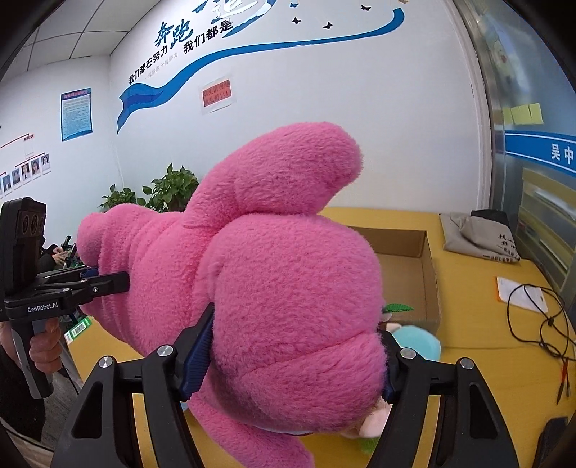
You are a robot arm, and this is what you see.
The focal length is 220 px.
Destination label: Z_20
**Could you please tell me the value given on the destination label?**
The destination label is Z_20.

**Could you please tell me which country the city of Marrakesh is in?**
Morocco

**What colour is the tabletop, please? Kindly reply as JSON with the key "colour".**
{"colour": "yellow"}

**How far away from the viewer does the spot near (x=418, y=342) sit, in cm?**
22.6 cm

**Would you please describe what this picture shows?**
A black gripper is holding up a large pink plush object above a table with a few other items on it, in a white-walled room with Chinese writing on the wall.

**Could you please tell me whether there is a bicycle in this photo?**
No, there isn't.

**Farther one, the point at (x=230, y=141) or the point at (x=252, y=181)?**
the point at (x=230, y=141)

